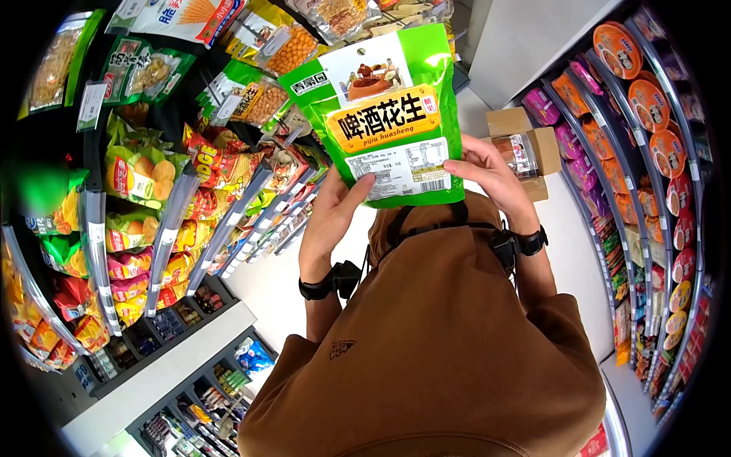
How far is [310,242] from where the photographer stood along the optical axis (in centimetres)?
29.5

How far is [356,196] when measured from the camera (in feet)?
0.909

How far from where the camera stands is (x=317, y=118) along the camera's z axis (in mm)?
229

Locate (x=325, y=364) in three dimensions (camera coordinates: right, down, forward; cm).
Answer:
(-4.0, 15.3, 23.0)

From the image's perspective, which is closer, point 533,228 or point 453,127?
point 453,127

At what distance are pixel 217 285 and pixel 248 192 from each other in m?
1.835

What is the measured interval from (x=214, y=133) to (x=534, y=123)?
157.5cm

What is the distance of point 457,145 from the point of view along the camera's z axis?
0.248 metres

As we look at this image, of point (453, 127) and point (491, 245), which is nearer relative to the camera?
point (453, 127)

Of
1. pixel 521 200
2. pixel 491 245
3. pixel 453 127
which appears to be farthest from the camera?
pixel 491 245

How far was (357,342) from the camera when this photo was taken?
24.2 cm

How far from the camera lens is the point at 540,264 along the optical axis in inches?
11.67

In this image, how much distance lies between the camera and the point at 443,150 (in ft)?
0.803

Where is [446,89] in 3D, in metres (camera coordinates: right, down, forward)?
(0.084, -0.136, 0.192)

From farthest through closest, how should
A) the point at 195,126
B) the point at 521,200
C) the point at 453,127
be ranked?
the point at 195,126
the point at 521,200
the point at 453,127

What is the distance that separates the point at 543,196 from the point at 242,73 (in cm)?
121.2

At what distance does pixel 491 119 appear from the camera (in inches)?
35.53

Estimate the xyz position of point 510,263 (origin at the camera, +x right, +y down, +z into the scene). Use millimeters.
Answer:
(248, 60, 332)

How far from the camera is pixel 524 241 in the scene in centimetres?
28.8

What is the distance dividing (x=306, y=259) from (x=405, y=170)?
0.554ft

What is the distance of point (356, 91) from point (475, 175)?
15.9 centimetres

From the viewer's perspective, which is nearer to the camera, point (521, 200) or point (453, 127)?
point (453, 127)

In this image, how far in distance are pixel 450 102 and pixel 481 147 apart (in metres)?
0.077
